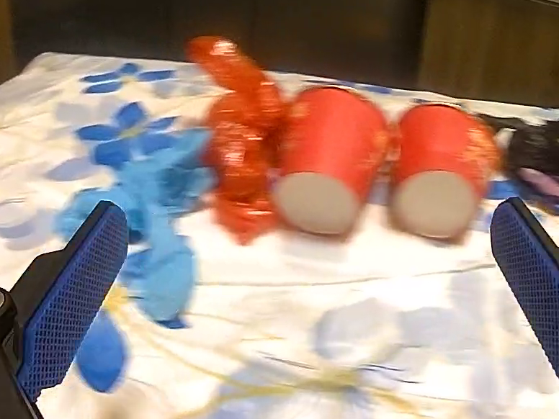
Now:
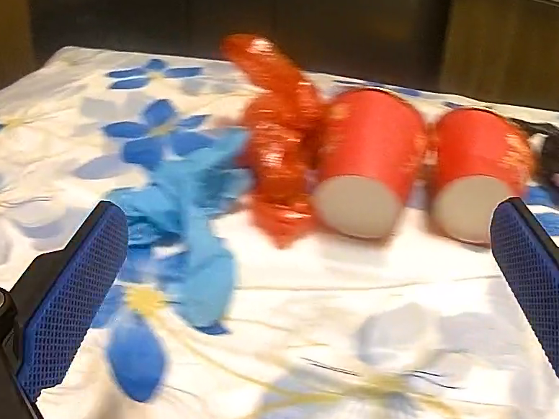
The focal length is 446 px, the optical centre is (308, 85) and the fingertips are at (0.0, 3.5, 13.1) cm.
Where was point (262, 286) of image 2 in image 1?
[223, 281]
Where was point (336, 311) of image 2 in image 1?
[294, 305]
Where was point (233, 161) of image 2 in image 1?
[195, 160]
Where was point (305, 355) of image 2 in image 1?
[261, 348]
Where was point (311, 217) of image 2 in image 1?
[272, 214]
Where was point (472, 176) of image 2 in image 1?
[431, 171]
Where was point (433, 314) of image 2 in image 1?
[391, 309]
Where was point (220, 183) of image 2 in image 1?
[183, 182]
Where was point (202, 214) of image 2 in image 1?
[164, 212]
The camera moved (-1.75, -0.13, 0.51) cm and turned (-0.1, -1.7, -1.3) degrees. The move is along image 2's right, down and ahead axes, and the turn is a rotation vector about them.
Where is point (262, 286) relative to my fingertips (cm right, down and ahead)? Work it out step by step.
In image 1: (223, 281)
Lens distortion: too large to triangulate
Depth by eye ≈ 21.5 cm
Right of the camera ≈ -2.4 cm
Down from the camera ≈ 10.5 cm
Offset = (right, down, depth) - fingertips = (-2.4, 10.5, 21.5) - (0.0, 3.5, 13.1) = (-2.4, 7.0, 8.4) cm
Would the fingertips close on that exact spot? no
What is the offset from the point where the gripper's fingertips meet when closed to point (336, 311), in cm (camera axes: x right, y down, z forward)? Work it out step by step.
In image 1: (294, 305)
Lens distortion: too large to triangulate
Depth by eye ≈ 20.4 cm
Right of the camera ≈ 1.4 cm
Down from the camera ≈ 11.4 cm
Offset = (right, down, depth) - fingertips = (1.4, 11.4, 20.4) - (0.0, 3.5, 13.1) = (1.4, 7.9, 7.3) cm
Would the fingertips close on that exact spot? no
